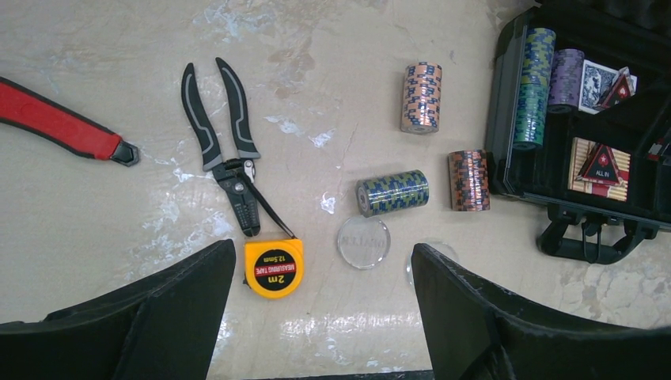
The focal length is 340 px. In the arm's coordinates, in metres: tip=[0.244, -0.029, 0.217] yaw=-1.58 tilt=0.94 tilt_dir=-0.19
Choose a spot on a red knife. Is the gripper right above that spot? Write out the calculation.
Red knife: pixel (28, 111)
Spot straight below the gripper: (282, 231)
Offset right in the picture ≈ -0.214 m
Offset up in the picture ≈ 0.101 m
Picture right, in the arm's axes = (cos(yaw), sin(yaw)) = (cos(-1.58), sin(-1.58)) = (-0.009, -1.000)
Picture up, in the arm's axes = (-sin(yaw), cos(yaw)) = (1.000, -0.009)
Move = offset right × picture right + offset up × picture up = -0.214 × (-0.009, -1.000) + 0.101 × (1.000, -0.009) = (0.103, 0.213) m
Target = tip + move = (0.244, -0.029) + (0.103, 0.213) = (0.347, 0.184) m
Distance to move = √(0.103² + 0.213²) = 0.237 m
Lined up (within 0.02 m)? 0.237 ≥ 0.02, so no
